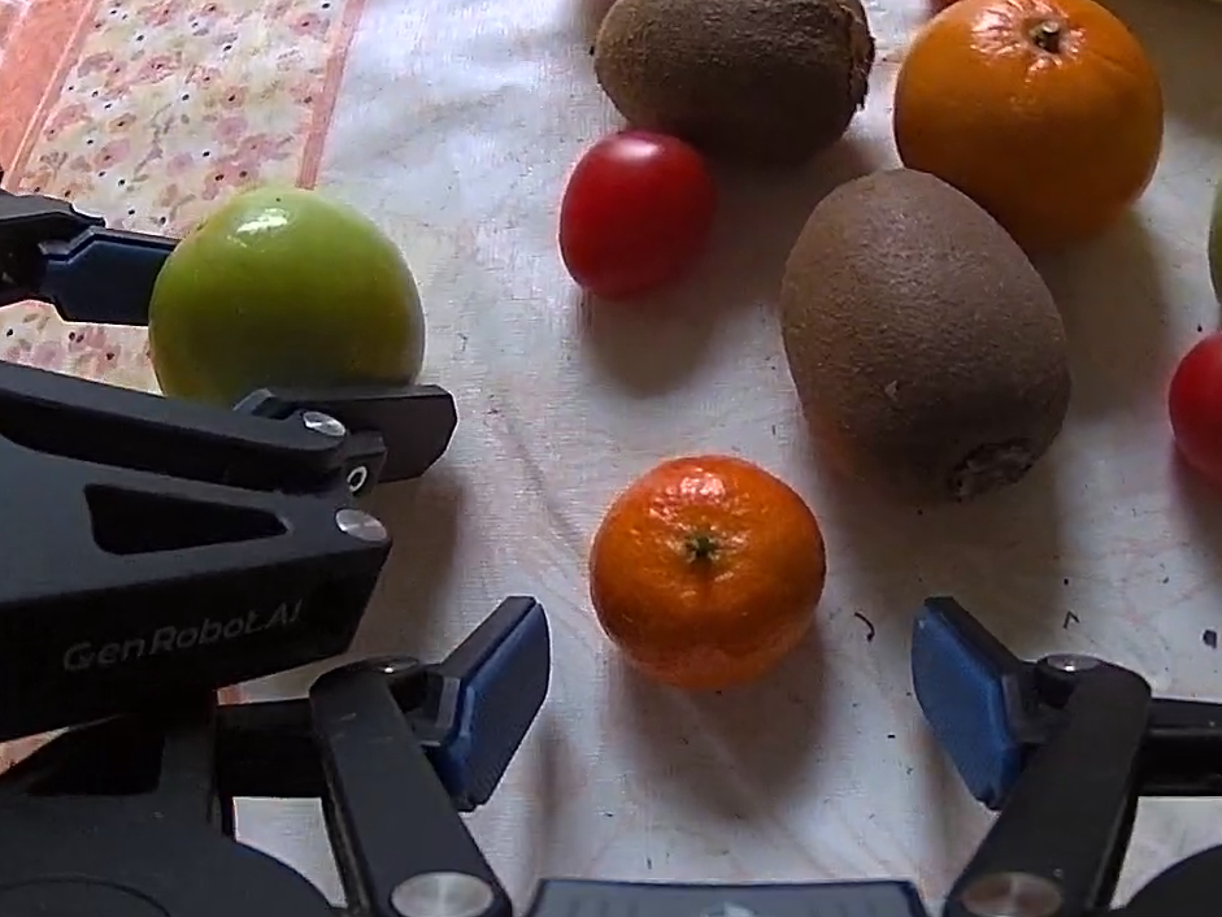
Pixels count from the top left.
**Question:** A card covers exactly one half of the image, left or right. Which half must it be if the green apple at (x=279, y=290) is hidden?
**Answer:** left

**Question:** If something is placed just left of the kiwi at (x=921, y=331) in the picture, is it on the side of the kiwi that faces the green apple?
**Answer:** yes

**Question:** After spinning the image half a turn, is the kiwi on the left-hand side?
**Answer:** yes

